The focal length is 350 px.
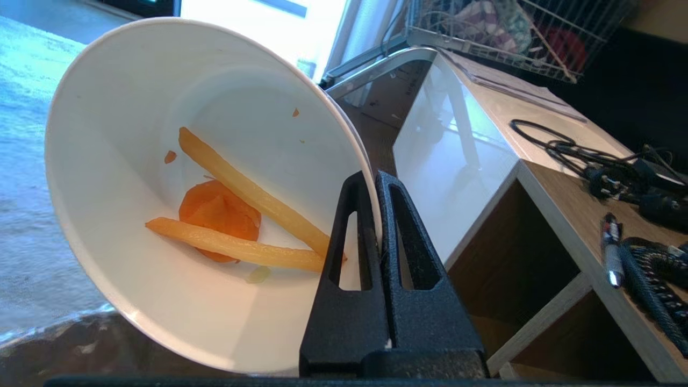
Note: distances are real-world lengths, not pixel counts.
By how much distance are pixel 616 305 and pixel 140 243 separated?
13.33 inches

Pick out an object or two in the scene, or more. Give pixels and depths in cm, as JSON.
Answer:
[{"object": "white dish", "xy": [162, 162], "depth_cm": 15.8}, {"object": "orange carrot slice", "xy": [217, 209], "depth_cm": 15.9}]

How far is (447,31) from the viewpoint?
87.2cm

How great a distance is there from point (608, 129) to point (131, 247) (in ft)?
3.50

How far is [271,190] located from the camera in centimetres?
15.6

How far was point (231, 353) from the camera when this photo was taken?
0.456 feet

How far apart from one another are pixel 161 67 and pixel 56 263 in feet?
2.08

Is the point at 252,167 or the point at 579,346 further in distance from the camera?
the point at 579,346

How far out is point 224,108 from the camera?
5.87 inches

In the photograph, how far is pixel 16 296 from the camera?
1.689 ft

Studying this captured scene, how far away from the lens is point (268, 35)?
1676mm

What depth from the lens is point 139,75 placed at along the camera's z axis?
0.12 metres

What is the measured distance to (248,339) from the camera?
144 mm

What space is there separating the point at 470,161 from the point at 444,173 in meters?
0.12

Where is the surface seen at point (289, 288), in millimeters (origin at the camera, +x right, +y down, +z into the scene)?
(-26, 43, 159)

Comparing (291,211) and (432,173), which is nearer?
(291,211)

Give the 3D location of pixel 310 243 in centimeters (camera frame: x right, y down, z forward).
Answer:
(-1.5, 2.1, 15.2)
